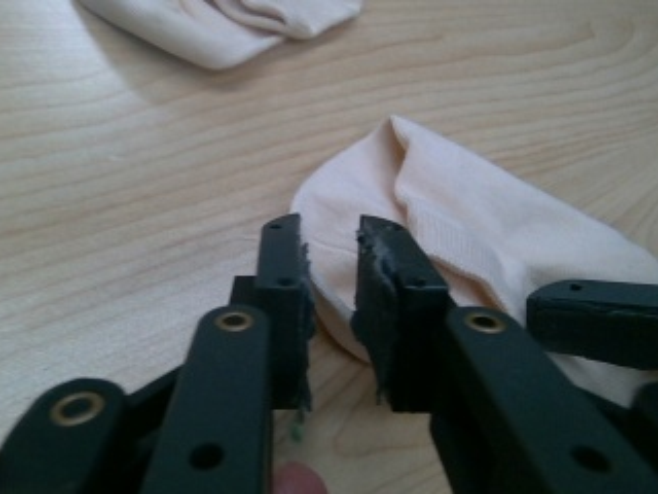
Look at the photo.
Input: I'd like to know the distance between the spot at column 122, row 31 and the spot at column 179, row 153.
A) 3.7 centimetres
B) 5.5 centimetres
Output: B
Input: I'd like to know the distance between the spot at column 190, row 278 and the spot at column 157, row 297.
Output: 0.9 centimetres
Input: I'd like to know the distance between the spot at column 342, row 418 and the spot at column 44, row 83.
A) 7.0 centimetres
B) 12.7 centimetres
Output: B
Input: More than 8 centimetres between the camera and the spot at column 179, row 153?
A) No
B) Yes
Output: B
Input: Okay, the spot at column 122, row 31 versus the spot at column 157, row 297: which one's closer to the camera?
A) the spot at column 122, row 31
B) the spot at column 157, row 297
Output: B
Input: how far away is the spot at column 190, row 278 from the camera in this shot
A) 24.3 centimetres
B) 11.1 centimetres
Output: B
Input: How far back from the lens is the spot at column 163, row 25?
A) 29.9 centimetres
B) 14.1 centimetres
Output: B
